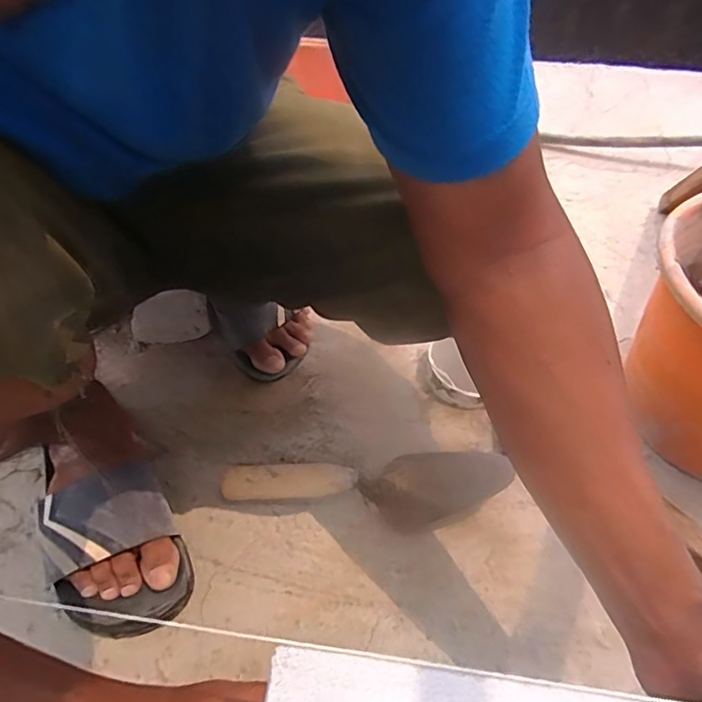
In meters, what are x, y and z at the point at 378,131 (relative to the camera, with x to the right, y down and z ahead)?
(0.014, -0.116, 0.286)

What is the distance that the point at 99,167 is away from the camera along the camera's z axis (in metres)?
0.263

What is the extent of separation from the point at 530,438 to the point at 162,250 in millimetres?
341

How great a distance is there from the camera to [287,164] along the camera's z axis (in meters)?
0.414

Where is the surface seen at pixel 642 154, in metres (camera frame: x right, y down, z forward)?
(0.580, -0.391, 1.083)

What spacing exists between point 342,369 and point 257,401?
0.115m

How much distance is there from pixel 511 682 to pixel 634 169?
104.2cm

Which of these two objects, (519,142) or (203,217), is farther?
(203,217)

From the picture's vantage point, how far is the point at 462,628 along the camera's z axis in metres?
0.488

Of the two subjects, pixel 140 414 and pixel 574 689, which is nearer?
pixel 574 689

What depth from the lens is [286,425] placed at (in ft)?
2.095

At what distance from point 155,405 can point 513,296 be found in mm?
482

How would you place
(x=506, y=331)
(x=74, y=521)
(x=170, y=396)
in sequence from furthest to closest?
(x=170, y=396) → (x=74, y=521) → (x=506, y=331)

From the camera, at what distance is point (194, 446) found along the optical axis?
619mm

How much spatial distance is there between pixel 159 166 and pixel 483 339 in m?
0.216

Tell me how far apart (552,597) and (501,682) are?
10.38 inches

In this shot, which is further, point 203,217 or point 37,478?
point 37,478

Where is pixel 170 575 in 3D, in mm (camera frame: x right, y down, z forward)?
(-166, 206, 497)

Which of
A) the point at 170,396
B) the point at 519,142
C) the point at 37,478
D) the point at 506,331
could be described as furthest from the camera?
the point at 170,396

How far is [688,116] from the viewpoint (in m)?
1.263

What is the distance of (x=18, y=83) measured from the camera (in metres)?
0.195

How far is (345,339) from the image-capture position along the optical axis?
726mm

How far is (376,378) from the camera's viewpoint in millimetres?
692
